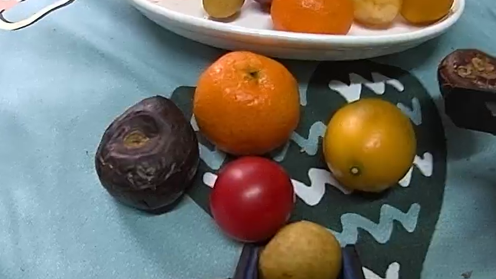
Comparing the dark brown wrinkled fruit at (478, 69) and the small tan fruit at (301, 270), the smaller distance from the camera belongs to the small tan fruit.
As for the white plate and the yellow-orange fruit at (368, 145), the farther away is the white plate.
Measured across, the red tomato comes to one inch.
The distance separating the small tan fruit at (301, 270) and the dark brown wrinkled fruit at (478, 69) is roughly four inches.
